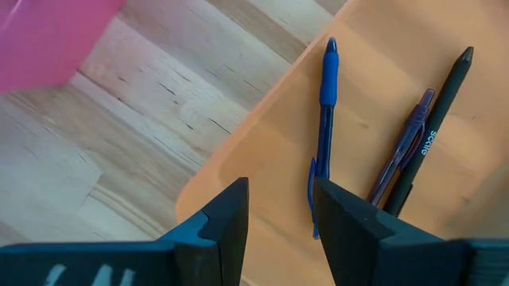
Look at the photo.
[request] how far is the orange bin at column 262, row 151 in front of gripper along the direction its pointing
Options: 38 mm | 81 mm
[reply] 81 mm
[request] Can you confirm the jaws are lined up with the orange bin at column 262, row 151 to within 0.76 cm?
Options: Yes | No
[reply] No
